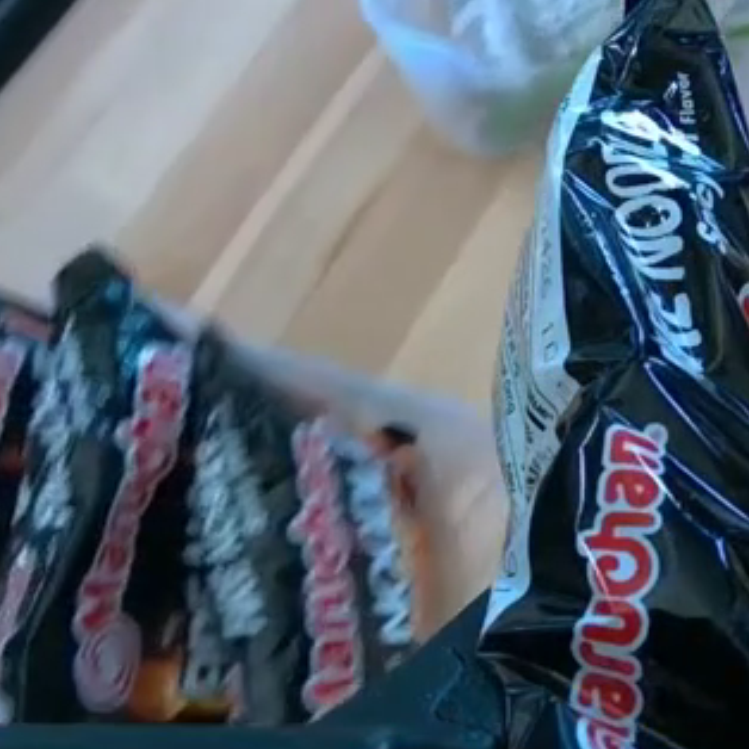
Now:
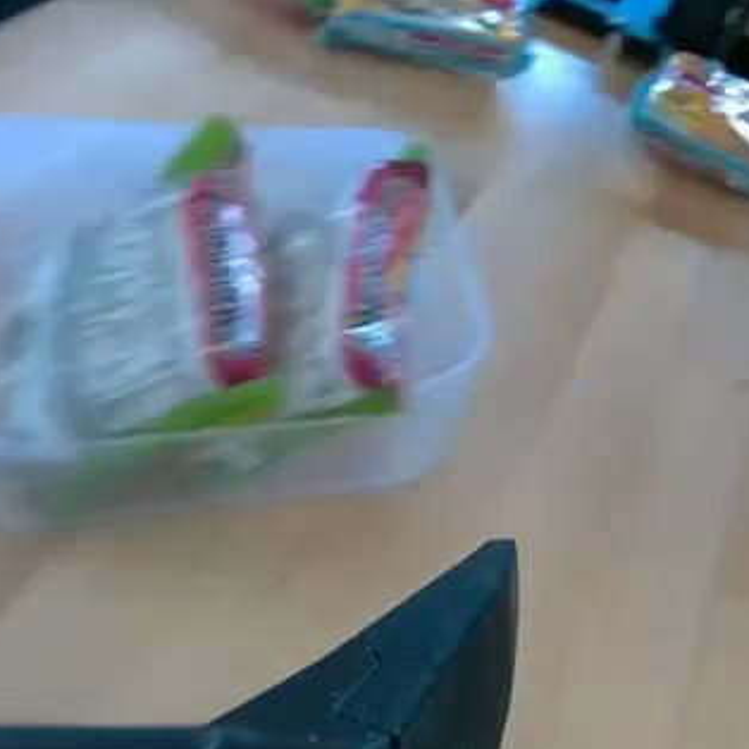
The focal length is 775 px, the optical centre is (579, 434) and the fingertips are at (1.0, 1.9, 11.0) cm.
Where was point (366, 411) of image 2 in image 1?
out of view
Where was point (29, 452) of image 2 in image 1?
[494, 77]
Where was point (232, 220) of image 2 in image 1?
out of view
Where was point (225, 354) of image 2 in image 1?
out of view
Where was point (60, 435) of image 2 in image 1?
[518, 60]
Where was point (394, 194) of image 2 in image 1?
out of view
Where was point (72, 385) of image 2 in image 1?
[526, 15]
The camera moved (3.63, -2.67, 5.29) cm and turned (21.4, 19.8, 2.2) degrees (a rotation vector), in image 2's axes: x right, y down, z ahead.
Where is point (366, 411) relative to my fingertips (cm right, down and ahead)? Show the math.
Same point in image 1: out of view, so can't triangulate
Estimated depth ~ 27.1 cm
Right of the camera = (x - centre x) * depth / focal length = (366 - 579) * 27.1 / 775 = -7.4 cm
Down from the camera = (y - centre y) * depth / focal length = (411 - 434) * 27.1 / 775 = -0.8 cm
Offset = (right, down, depth) - fingertips = (-7.4, -0.8, 27.1) - (1.0, 1.9, 11.0) = (-8.4, -2.7, 16.1) cm
Would closing now pinch that exact spot? no
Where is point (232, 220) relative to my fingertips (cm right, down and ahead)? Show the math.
Same point in image 1: out of view, so can't triangulate
Estimated depth ~ 28.1 cm
Right of the camera = (x - centre x) * depth / focal length = (232 - 579) * 28.1 / 775 = -12.6 cm
Down from the camera = (y - centre y) * depth / focal length = (220 - 434) * 28.1 / 775 = -7.8 cm
Offset = (right, down, depth) - fingertips = (-12.6, -7.8, 28.1) - (1.0, 1.9, 11.0) = (-13.6, -9.7, 17.1) cm
Would closing now pinch that exact spot? no
